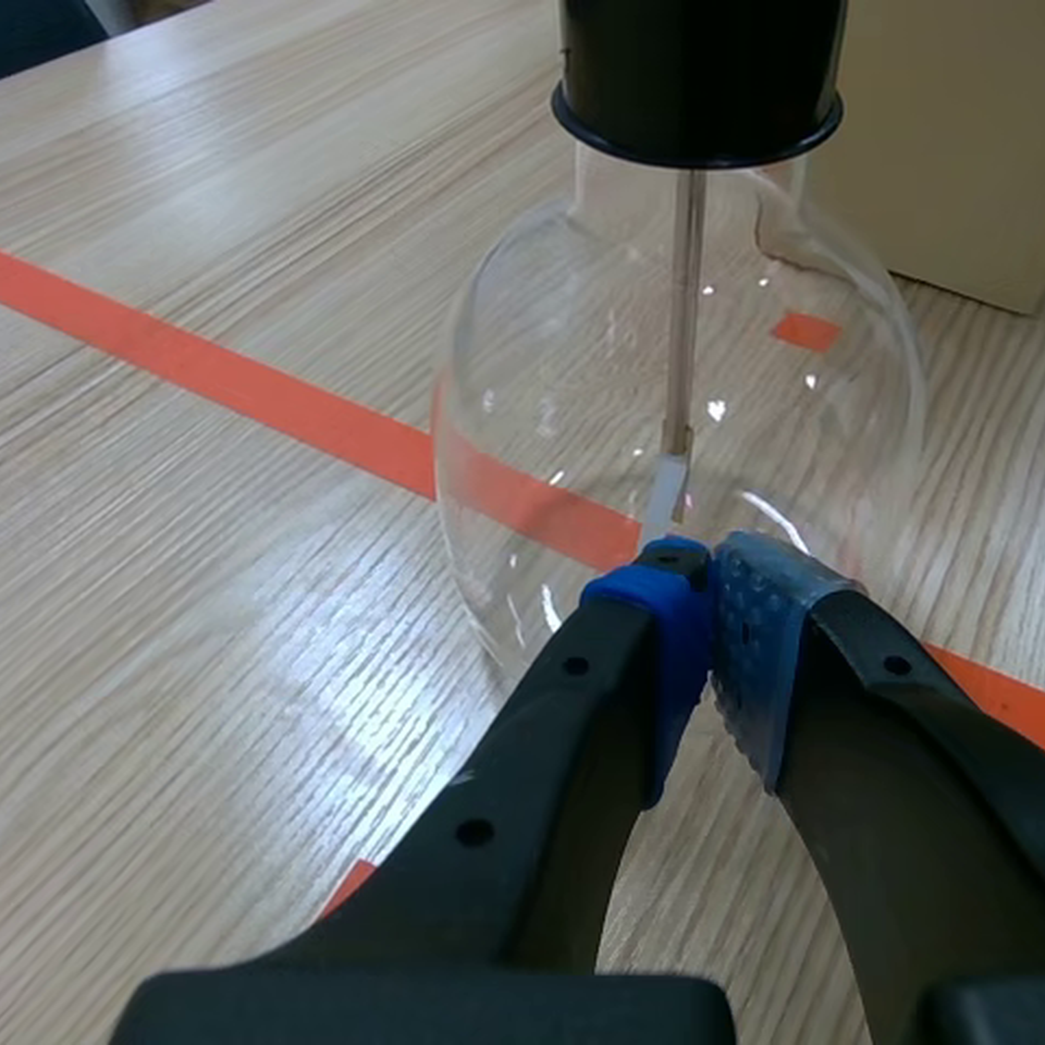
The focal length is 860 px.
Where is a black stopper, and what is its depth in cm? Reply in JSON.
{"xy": [673, 81], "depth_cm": 10.2}
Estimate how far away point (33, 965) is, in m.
0.149
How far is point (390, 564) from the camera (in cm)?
20.9
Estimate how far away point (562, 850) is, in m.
0.069
